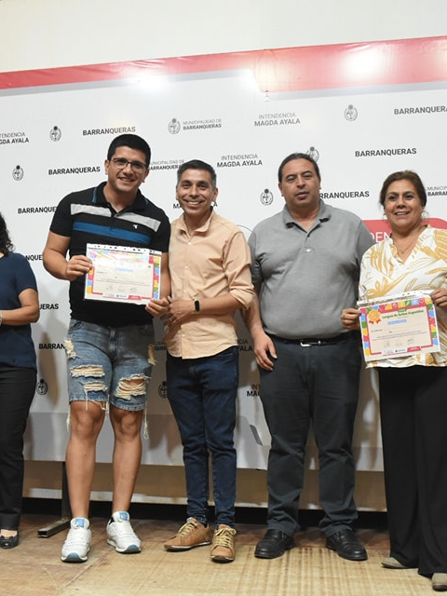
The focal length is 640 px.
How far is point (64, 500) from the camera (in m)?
3.28
